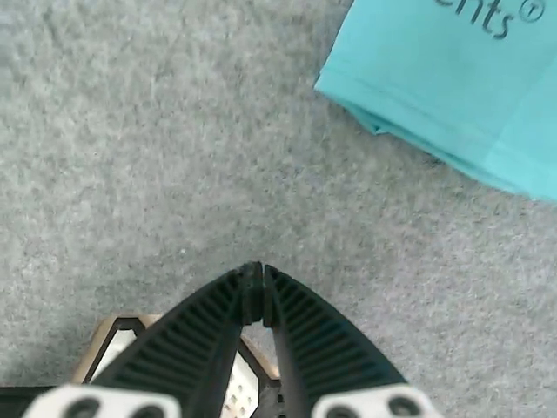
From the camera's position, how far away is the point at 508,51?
0.193 metres

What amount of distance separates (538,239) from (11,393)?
355mm

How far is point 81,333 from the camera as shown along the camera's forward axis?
0.817 ft

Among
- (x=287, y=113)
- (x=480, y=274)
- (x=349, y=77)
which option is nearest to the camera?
(x=349, y=77)

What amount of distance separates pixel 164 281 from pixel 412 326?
0.163 meters

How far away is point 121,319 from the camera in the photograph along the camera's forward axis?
0.809 ft

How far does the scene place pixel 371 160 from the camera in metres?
0.226

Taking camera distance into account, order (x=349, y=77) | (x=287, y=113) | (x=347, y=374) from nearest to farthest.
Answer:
1. (x=347, y=374)
2. (x=349, y=77)
3. (x=287, y=113)

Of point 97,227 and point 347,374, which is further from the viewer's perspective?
point 97,227

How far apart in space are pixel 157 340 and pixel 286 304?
0.036 metres

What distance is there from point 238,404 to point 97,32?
228mm

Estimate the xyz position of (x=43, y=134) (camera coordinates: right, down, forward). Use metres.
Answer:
(-0.131, -0.040, 0.211)

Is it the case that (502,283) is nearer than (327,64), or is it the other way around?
(327,64)

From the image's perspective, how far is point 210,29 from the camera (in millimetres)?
201

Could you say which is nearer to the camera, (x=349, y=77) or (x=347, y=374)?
(x=347, y=374)

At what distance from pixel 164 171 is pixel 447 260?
0.180m

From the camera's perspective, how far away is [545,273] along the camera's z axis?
25.4cm

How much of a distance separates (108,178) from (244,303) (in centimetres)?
14.2

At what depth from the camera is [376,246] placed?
24.2cm

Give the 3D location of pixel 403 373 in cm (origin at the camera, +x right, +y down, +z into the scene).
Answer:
(8.0, 11.3, 27.3)

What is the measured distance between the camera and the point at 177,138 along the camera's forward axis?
21.6 centimetres

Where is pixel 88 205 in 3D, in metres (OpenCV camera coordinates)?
(-0.113, -0.002, 0.224)

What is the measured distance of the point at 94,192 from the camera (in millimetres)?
222
